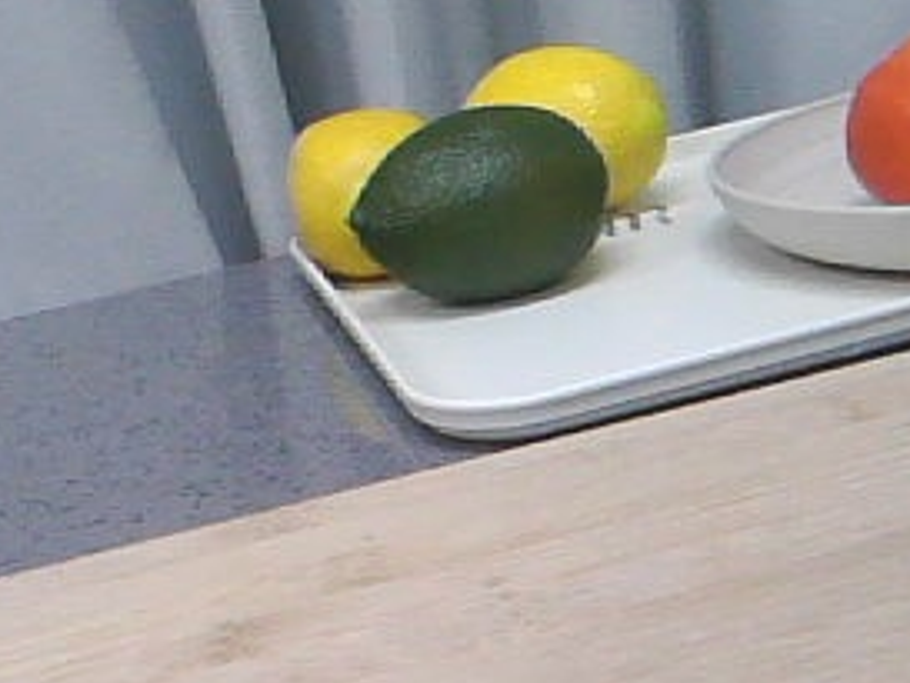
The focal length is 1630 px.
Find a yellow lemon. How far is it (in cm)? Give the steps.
Position in the image: (595, 88)
Edges: (514, 55), (659, 162)
Size in pixels = sqrt((659 - 514)^2 + (162 - 55)^2) = 180 px
Real size: about 6.8 cm
Distance from the camera = focal length * real size / size in pixels = 1630 * 6.8 / 180 = 61.6 cm
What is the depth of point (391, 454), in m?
0.451
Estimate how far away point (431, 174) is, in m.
0.526
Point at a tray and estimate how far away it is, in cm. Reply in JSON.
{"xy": [685, 311], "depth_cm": 50.9}
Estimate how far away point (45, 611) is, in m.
0.356
